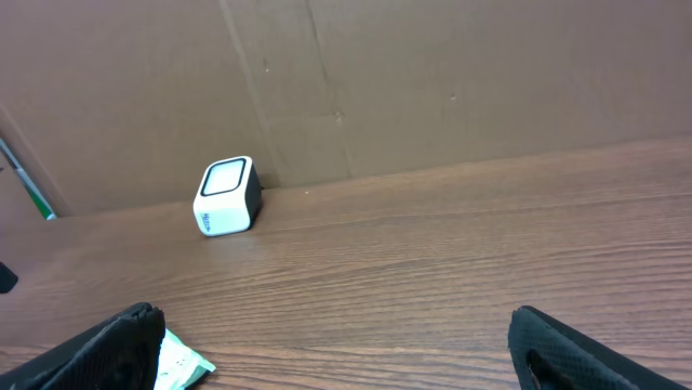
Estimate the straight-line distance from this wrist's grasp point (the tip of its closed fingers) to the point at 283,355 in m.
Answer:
0.262

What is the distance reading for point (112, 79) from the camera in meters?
0.682

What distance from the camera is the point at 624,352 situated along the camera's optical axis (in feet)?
0.833

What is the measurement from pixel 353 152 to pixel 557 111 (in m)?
0.336

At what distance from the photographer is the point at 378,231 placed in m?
0.479

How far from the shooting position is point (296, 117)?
0.633 meters

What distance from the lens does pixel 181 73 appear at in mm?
641

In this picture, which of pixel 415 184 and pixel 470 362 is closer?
pixel 470 362

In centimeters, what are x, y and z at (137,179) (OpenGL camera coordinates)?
(-46.8, 3.2, -79.6)

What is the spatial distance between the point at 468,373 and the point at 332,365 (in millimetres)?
112

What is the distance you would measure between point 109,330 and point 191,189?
75.0 centimetres

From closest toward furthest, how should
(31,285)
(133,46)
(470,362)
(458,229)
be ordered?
(470,362) < (458,229) < (31,285) < (133,46)

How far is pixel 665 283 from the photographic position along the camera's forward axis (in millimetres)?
297

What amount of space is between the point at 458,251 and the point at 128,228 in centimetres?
64.6

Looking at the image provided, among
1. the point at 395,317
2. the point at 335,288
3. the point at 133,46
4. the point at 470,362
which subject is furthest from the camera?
the point at 133,46

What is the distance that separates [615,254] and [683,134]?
1.096 ft

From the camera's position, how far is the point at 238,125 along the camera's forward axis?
66.6 centimetres

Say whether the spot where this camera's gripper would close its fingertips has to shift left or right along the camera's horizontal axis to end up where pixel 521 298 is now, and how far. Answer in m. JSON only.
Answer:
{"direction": "right", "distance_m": 0.163}

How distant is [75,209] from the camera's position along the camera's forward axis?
0.907 m

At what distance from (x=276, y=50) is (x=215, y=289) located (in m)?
0.390

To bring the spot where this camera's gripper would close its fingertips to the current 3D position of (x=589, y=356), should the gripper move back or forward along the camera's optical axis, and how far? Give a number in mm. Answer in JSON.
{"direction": "back", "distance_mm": 29}

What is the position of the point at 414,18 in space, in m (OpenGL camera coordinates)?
(0.107, 0.260, -0.522)

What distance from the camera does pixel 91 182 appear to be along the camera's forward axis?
2.768 ft

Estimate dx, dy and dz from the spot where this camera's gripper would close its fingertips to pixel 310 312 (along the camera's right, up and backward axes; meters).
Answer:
(-0.033, -0.090, -0.272)

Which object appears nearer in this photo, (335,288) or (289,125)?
(335,288)

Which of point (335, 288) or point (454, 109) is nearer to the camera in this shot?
point (335, 288)

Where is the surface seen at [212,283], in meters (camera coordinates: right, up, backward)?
(-0.171, -0.117, -0.458)
